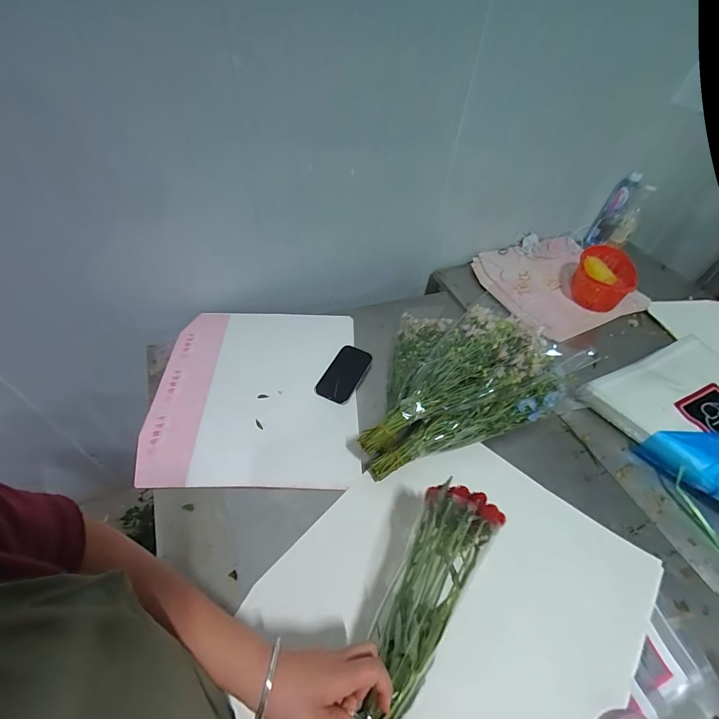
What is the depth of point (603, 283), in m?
0.977
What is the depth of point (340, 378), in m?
0.777
